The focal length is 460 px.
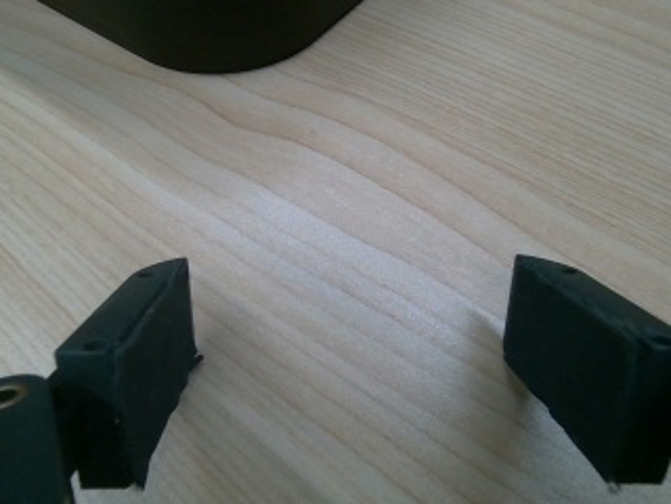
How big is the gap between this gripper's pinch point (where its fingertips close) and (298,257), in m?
0.014

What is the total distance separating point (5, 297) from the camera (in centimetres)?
10.8

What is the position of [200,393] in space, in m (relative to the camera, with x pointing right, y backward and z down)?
(-0.030, -0.099, 0.031)

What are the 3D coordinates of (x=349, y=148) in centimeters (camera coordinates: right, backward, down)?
(0.4, -13.7, -3.1)

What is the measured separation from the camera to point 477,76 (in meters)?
0.155

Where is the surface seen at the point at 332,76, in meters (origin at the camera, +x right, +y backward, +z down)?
(-0.001, -0.152, -0.058)

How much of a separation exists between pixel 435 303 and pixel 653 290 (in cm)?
5.5

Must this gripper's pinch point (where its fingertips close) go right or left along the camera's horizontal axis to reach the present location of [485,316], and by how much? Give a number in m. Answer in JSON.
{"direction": "right", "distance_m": 0.034}

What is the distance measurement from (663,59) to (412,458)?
161mm

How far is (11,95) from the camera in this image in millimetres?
142

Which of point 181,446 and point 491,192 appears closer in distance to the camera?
point 181,446

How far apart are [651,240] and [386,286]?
0.073 meters

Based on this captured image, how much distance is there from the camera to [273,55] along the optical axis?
150mm

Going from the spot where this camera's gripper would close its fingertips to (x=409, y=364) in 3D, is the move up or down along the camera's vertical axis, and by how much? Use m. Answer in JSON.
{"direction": "down", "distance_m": 0.019}

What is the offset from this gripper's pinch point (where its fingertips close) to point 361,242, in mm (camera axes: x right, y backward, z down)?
(4, -8, -9)

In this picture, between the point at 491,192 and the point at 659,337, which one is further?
the point at 491,192

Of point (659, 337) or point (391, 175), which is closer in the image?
point (659, 337)

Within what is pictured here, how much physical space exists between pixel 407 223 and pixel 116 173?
84 millimetres

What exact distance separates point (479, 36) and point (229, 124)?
96 mm

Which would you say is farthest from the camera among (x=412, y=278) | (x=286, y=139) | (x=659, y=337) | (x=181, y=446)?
(x=286, y=139)

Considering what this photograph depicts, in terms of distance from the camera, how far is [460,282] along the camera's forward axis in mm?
116

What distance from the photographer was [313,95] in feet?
0.482

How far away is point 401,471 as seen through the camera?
0.094 meters

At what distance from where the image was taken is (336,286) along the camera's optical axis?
0.375 ft

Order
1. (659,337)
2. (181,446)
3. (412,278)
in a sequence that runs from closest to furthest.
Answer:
(659,337), (181,446), (412,278)

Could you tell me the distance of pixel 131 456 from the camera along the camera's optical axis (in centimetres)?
6.1
